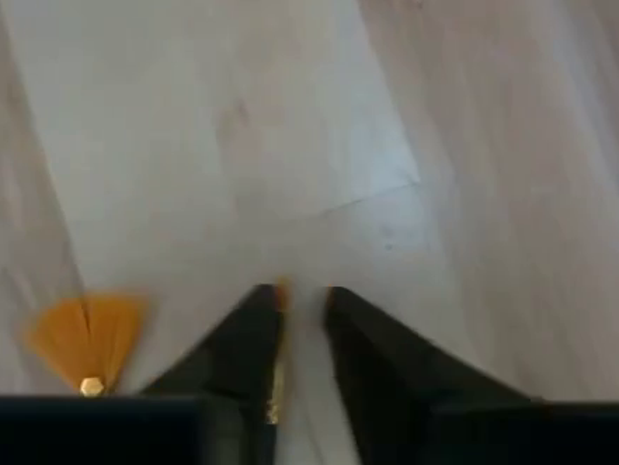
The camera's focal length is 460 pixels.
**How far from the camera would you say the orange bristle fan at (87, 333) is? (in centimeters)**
8.6cm

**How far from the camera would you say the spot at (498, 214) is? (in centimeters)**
9.0cm

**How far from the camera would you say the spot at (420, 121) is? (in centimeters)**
9.3cm

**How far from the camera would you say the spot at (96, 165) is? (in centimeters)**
8.4cm

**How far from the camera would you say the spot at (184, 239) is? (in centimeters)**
8.5cm

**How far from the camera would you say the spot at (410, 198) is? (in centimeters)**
8.8cm

